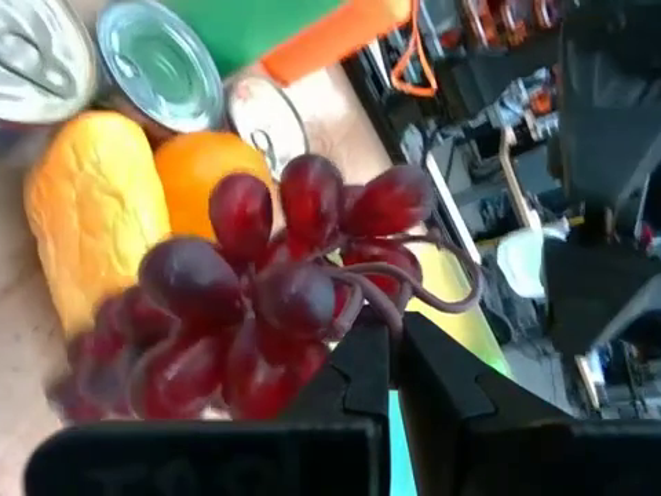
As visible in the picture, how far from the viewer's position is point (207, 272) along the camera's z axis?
0.323 feet

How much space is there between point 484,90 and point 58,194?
489mm

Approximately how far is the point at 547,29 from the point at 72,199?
1.675ft

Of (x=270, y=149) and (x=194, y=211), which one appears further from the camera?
(x=270, y=149)

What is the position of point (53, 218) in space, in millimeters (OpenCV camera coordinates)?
(-117, -12, 191)

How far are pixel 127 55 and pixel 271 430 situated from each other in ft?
0.878

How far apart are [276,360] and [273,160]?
0.821 ft

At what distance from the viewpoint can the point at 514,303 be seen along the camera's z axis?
2282mm

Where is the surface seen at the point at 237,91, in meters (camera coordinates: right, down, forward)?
(-0.064, -0.107, 0.309)

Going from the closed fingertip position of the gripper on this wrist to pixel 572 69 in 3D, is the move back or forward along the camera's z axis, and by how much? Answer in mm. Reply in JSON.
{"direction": "forward", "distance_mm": 34}

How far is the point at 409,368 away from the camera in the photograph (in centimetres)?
8.3

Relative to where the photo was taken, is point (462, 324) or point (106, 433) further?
point (462, 324)

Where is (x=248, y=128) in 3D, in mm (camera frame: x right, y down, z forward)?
(-56, -82, 310)

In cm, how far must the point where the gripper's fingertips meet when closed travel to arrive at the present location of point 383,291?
1.4

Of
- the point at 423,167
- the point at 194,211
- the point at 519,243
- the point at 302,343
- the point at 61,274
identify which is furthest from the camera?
the point at 519,243

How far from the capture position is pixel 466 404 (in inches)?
2.40

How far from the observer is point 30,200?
19.6 centimetres

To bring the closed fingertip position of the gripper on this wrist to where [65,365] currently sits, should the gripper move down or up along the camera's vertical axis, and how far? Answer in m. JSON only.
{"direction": "down", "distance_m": 0.036}

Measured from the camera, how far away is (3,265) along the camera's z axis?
20.2 cm

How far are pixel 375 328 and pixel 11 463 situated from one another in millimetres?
184

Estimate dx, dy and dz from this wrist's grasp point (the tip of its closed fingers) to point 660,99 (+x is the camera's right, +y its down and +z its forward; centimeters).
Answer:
(8.0, -6.1, 1.5)

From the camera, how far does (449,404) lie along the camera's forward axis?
6.2 centimetres

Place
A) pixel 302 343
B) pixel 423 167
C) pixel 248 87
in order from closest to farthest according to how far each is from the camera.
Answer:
pixel 302 343 → pixel 248 87 → pixel 423 167

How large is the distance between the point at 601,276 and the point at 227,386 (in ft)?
0.483

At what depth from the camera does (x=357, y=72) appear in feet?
1.893

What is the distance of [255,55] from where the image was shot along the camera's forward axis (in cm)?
32.4

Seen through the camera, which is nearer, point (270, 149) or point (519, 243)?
point (270, 149)
